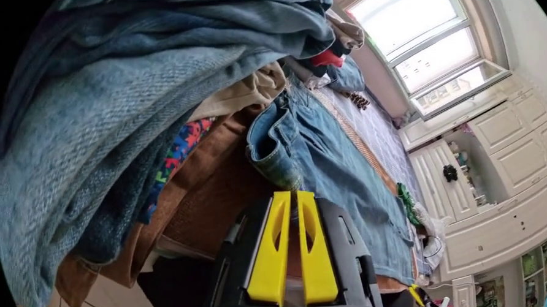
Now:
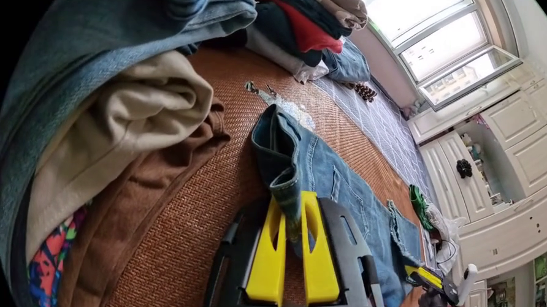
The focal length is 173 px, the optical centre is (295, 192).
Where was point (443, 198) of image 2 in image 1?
[430, 201]
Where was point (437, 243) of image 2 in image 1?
[424, 239]
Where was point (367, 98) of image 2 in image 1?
[360, 106]
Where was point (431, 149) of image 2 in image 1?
[419, 156]
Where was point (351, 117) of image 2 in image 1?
[346, 120]
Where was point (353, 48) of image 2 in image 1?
[351, 62]
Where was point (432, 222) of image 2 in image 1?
[418, 218]
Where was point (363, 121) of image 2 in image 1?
[357, 125]
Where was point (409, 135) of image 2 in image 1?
[399, 143]
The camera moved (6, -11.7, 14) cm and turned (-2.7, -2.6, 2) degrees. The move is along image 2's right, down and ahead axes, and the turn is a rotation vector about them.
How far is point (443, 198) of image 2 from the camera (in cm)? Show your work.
Same point in image 1: (430, 201)
Lens distortion: too large to triangulate
Estimated depth ≈ 166.0 cm
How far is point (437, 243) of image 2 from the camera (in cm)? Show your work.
Same point in image 1: (424, 239)
Lens distortion: too large to triangulate
Estimated depth ≈ 126.1 cm
